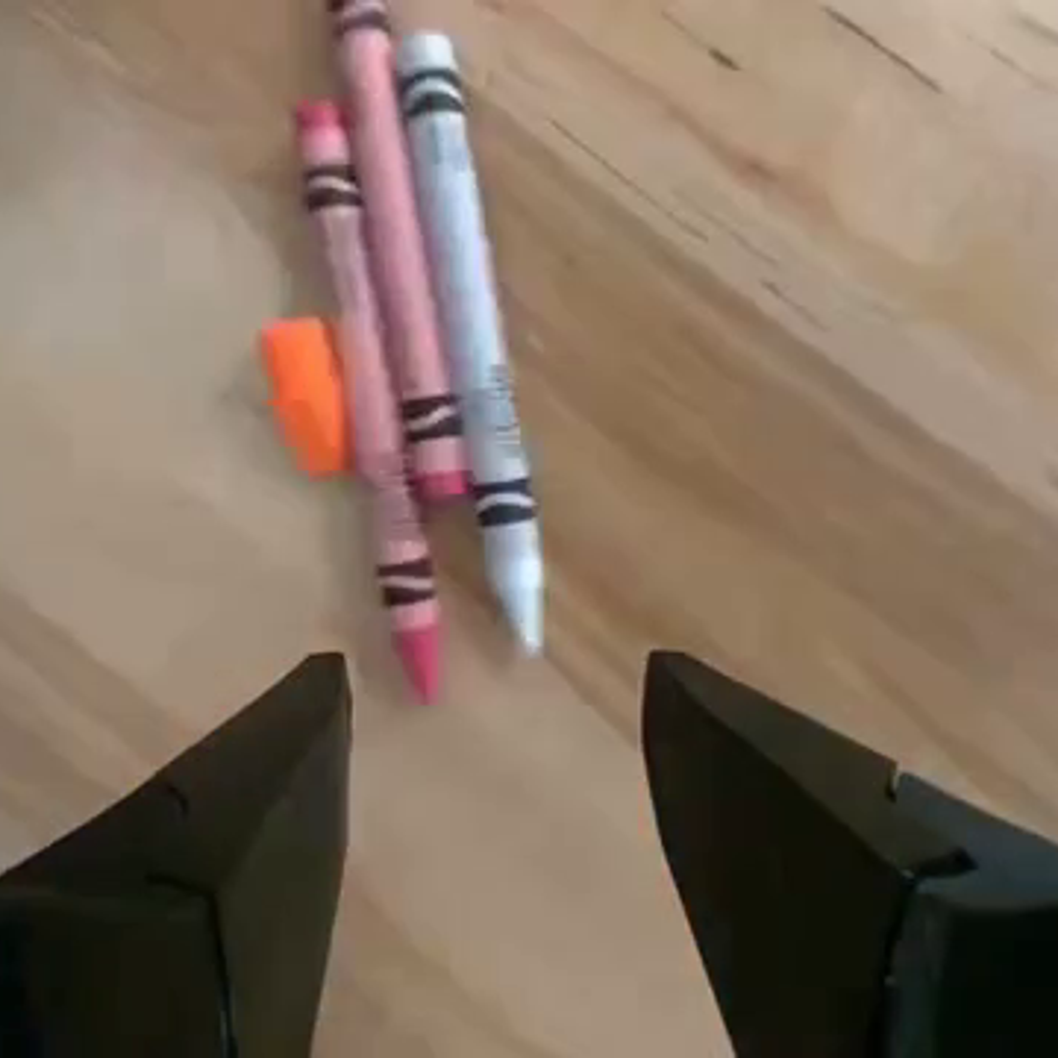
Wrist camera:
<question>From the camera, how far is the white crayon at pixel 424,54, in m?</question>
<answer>0.142 metres.</answer>
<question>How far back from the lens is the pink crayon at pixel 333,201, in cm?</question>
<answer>14.7 centimetres.</answer>
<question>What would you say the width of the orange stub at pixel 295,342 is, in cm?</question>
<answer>1.1 centimetres.</answer>
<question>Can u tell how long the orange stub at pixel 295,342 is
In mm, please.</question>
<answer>25 millimetres.</answer>
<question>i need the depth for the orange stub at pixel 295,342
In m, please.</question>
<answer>0.149 metres.</answer>
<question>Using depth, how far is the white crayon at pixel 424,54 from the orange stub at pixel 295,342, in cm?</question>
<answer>4.7 centimetres.</answer>
